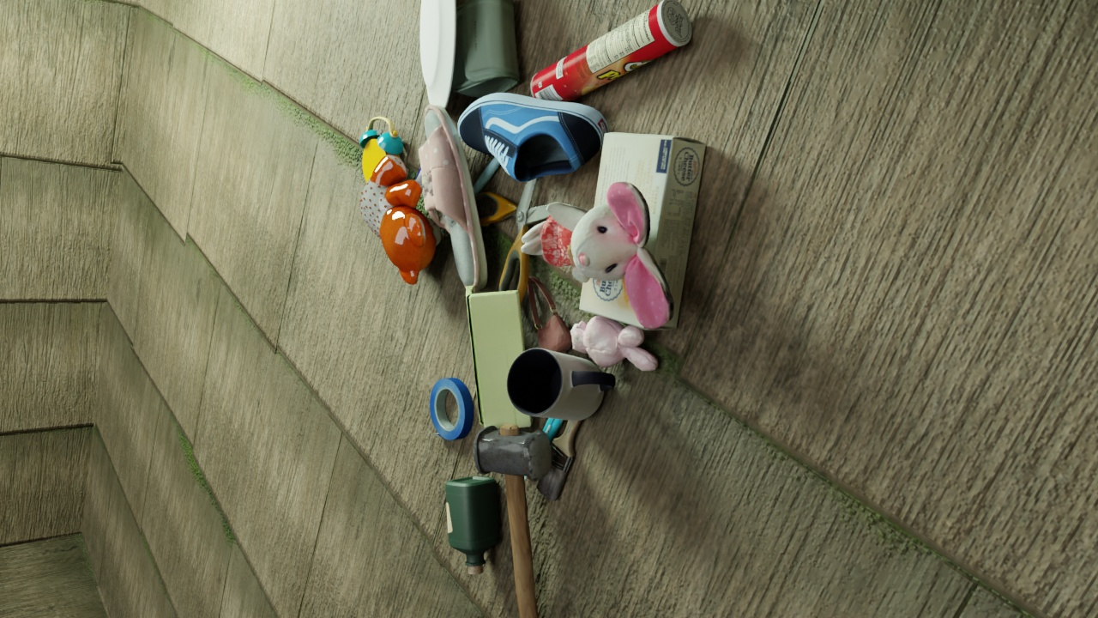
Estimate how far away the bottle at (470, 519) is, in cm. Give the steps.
Opposite edges: (473, 476), (473, 574)
True span ≈ 13.8 cm
Apparent span = 574 - 476 = 98 px
Focal length ≈ 790 px
Depth = focal length × true span / apparent span = 790 × 13.8 / 98 = 111.2 cm
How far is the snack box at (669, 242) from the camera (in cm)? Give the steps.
Opposite edges: (655, 134), (627, 324)
True span ≈ 21.5 cm
Apparent span = √((655 - 627)² + (324 - 134)²) = 192 px
Depth = focal length × true span / apparent span = 790 × 21.5 / 192 = 88.5 cm
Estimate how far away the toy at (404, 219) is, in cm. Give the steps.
Opposite edges: (373, 171), (429, 264)
True span ≈ 16.7 cm
Apparent span = √((429 - 373)² + (264 - 171)²) = 109 px
Depth = focal length × true span / apparent span = 790 × 16.7 / 109 = 121.0 cm
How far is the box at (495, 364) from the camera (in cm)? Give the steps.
Opposite edges: (492, 291), (506, 424)
True span ≈ 18.0 cm
Apparent span = √((506 - 492)² + (424 - 291)²) = 134 px
Depth = focal length × true span / apparent span = 790 × 18.0 / 134 = 106.1 cm
